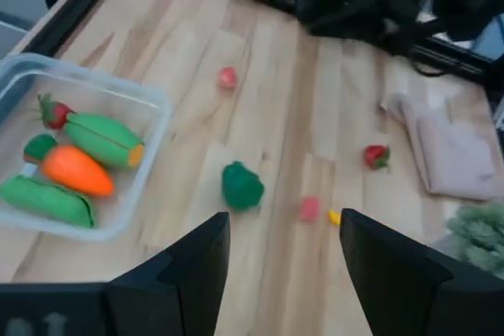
With the gripper held still, would the strawberry @ (54, 110) need to move right to line up with it? Yes or no?
=> Yes
To line up with the orange toy carrot, should the gripper sidestep left or right?
=> Left
Take the orange toy carrot as the reference point: in the frame, is the strawberry @ (54, 110) up or down from it?
=> Up
